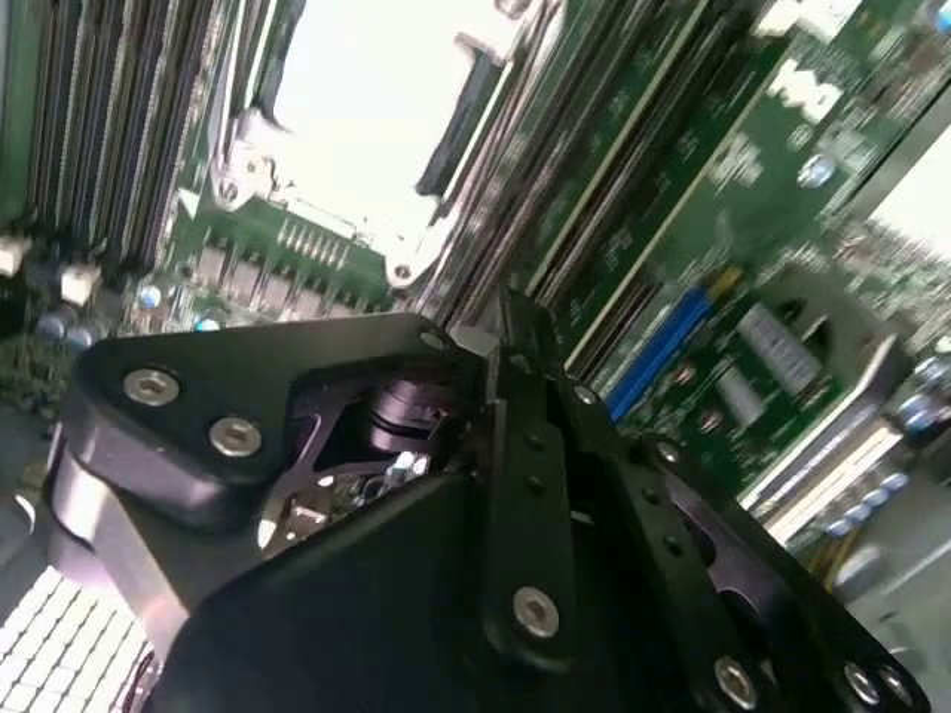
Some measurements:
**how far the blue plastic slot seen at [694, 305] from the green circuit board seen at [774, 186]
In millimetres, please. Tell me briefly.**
Estimated: 41 millimeters.

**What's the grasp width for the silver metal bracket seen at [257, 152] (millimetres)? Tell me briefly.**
Roughly 17 millimeters.

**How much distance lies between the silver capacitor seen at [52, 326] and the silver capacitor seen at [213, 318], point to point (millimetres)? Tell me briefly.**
Somewhere around 51 millimeters.

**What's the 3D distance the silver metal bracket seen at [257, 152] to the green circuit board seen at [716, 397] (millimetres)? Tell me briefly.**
Roughly 143 millimeters.

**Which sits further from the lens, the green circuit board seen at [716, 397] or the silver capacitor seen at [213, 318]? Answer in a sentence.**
It would be the silver capacitor.

